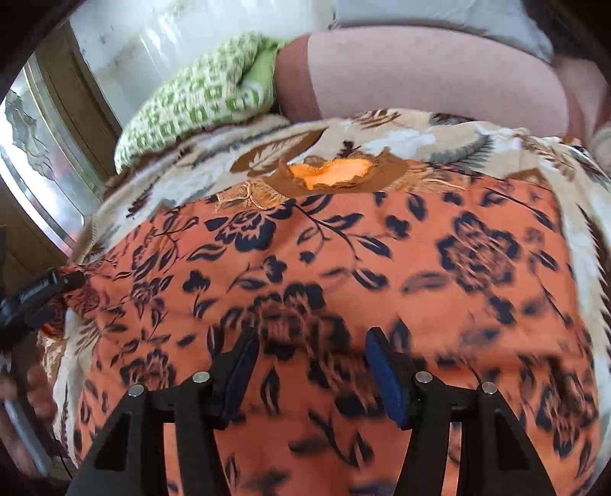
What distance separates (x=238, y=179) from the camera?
33.0 centimetres

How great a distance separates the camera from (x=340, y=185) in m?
0.244

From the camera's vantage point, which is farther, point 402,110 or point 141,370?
point 402,110

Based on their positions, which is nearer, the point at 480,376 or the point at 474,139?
the point at 480,376

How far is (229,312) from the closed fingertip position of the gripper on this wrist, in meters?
0.072

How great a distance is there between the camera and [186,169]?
0.395 meters

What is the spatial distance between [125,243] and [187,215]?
0.148 meters

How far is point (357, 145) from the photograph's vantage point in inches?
12.12

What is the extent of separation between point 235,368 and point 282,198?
0.209 metres

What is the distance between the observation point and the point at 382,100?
36.8 centimetres

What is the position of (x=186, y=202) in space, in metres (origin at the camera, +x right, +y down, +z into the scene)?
(-0.201, -0.109, 0.331)

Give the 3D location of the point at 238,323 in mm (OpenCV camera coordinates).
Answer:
(-52, 39, 159)

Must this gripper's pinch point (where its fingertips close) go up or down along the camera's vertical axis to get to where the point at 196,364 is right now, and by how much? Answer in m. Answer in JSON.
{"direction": "down", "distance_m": 0.035}

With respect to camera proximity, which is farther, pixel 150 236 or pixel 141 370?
pixel 150 236

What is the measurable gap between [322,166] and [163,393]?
278 mm

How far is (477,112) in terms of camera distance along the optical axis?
30.4 centimetres

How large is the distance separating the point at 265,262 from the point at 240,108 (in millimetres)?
387

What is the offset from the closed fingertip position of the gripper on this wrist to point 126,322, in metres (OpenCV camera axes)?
(-0.202, 0.022, 0.063)

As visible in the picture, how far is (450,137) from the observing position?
0.277m

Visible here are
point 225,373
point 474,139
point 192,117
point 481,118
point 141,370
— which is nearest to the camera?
point 225,373

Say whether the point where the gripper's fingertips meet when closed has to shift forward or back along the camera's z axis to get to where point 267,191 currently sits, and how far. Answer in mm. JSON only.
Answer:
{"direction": "forward", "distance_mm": 137}

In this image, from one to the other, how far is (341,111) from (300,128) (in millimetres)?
99

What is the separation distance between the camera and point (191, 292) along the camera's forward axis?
0.186 m

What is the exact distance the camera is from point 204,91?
0.353 metres

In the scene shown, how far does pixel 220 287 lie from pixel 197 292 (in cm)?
2.4

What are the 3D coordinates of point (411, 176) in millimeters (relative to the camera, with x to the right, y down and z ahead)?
(113, -104, 229)

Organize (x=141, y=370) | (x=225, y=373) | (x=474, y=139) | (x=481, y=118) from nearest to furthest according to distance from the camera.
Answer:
(x=225, y=373) → (x=141, y=370) → (x=474, y=139) → (x=481, y=118)
